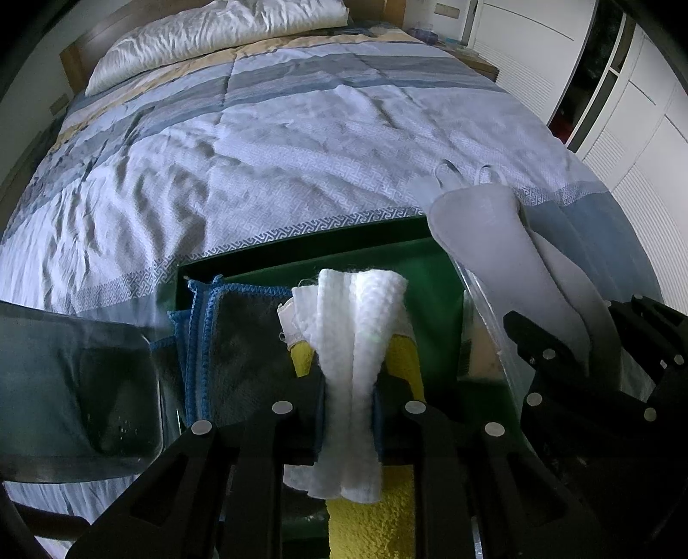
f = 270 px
The spot at pixel column 295, row 208 is more remote from the camera than the white cloth @ column 354, row 339 by 0.124 metres.
Subtracting the depth of the spot at pixel column 222, row 436 from that of the spot at pixel column 537, row 204 gives 0.184 metres.
The distance from the camera to the spot at pixel column 344, row 465 is 0.087 metres.
